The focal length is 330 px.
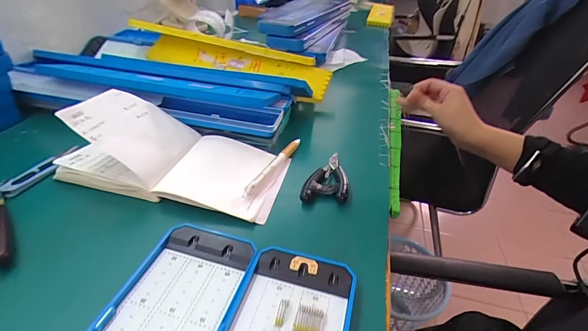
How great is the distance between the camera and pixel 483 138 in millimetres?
441

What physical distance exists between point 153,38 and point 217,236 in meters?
0.639

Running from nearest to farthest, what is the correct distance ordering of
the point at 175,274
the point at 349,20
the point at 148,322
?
the point at 148,322, the point at 175,274, the point at 349,20

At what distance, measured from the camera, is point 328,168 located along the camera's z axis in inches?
15.88

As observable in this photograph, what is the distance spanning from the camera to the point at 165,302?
0.258 m

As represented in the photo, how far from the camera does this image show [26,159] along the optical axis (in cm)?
44.7

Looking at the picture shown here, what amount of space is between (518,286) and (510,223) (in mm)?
1111

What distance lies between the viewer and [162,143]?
0.396 m

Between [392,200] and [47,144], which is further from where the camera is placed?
[47,144]

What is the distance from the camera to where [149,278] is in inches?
10.82

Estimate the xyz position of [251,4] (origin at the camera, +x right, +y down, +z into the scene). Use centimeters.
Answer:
(-15.4, -58.4, 118.4)

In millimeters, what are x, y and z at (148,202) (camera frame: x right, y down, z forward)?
(-161, 41, 359)

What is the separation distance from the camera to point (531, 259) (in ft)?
4.350

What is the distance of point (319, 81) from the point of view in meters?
0.578

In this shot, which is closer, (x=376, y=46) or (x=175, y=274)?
(x=175, y=274)

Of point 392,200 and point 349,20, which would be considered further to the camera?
point 349,20

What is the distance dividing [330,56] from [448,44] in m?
1.274

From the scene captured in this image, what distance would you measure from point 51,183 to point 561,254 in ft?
5.432

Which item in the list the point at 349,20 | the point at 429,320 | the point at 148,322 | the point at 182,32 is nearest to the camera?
the point at 148,322

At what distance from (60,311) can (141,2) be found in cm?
91.2

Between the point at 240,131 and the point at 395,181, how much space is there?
0.211 metres

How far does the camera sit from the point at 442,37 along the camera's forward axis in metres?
1.727

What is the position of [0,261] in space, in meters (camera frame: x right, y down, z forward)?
(-0.246, 0.080, 0.273)
